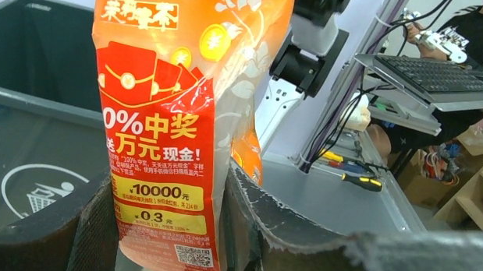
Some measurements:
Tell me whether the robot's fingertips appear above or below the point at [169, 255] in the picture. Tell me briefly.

The robot's fingertips appear above the point at [169, 255] in the picture.

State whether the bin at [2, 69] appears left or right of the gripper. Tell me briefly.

Left for the bin.

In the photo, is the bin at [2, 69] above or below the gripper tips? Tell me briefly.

The bin at [2, 69] appears above the gripper tips in the photo.

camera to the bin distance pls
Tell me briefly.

About 48.9 cm.

